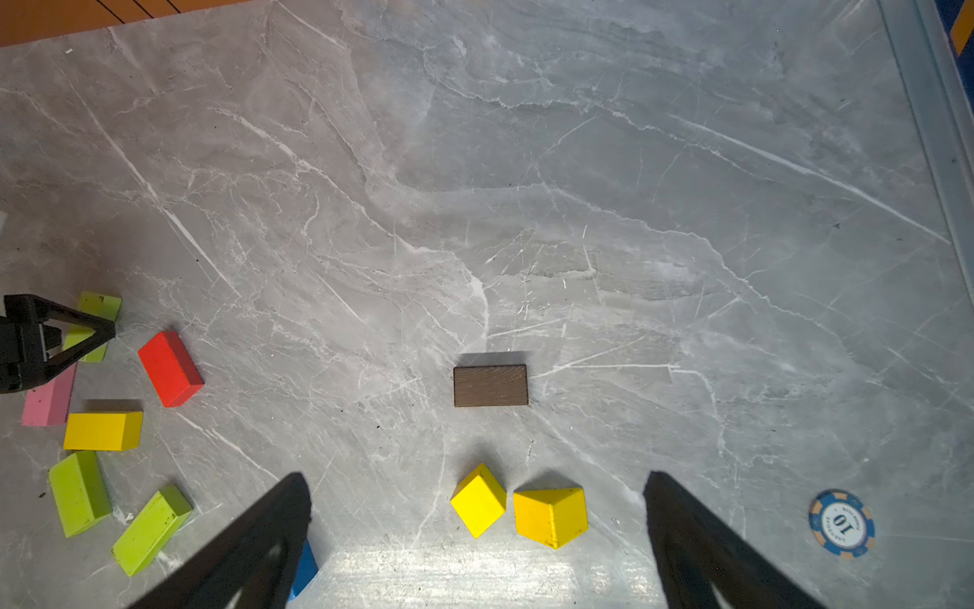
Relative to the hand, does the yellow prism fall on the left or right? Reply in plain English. Horizontally, the yellow prism is offset from the gripper to the right.
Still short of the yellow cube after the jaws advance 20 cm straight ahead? no
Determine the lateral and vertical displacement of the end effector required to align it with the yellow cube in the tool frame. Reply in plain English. Depth aside, aligning with the yellow cube needs a move of 0.4 cm to the right and 15.0 cm down.
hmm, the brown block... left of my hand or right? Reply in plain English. To center on the brown block, the arm must translate right.
